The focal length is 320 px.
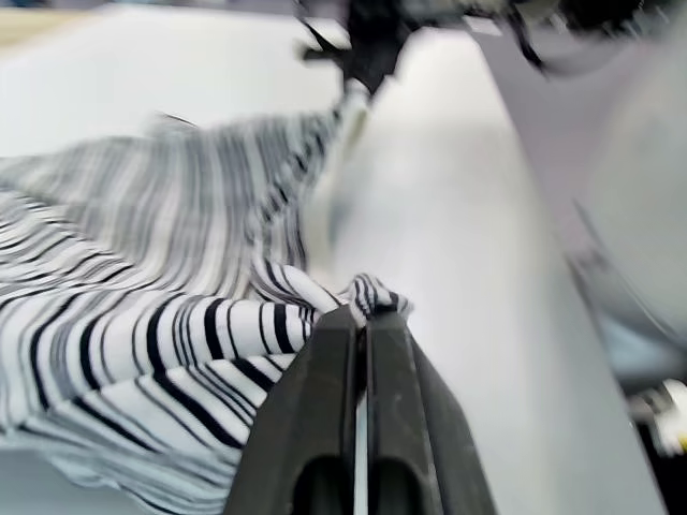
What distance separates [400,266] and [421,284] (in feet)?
0.066

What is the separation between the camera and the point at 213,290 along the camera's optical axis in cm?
20.3

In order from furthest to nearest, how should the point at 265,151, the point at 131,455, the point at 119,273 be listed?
the point at 265,151 > the point at 119,273 > the point at 131,455

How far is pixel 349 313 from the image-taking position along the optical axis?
83mm

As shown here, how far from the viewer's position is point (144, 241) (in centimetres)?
21.2

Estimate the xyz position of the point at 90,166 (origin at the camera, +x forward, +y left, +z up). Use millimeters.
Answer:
(251, 201, 88)

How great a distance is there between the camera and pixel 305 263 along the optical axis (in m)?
0.227

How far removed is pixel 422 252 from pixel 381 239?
0.033 metres

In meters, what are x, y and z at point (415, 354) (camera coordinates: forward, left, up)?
(0.069, -0.014, -0.016)

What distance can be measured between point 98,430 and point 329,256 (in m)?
0.157

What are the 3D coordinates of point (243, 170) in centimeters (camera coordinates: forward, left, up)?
(27.2, 9.0, 9.2)

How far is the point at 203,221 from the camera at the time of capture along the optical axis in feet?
0.759

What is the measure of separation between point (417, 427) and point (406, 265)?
187 mm

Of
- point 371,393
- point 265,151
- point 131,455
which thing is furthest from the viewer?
point 265,151

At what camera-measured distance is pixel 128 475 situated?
125 millimetres

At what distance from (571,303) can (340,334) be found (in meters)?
0.222

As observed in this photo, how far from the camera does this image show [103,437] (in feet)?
0.414

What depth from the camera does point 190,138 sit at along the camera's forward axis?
0.283 metres

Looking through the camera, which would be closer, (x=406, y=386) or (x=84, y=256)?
(x=406, y=386)

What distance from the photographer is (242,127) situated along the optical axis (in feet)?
0.955

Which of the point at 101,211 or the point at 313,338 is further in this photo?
the point at 101,211

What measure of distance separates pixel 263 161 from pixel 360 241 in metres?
0.109

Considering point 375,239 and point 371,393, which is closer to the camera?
point 371,393
